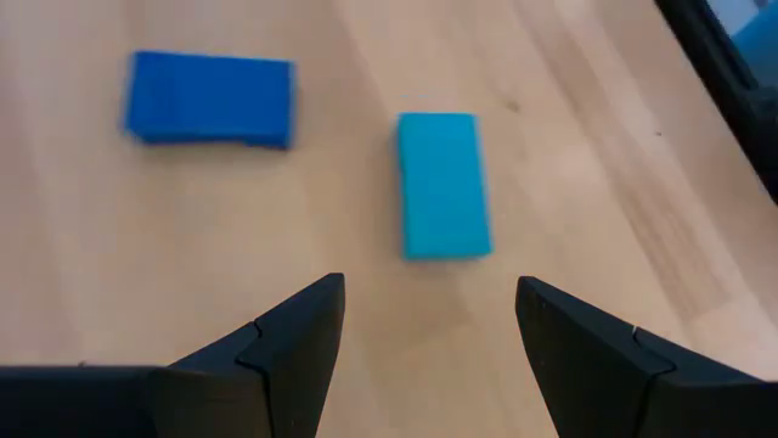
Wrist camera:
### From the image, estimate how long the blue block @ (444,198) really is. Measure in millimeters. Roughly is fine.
62 millimetres

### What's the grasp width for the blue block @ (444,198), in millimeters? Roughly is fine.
34 millimetres

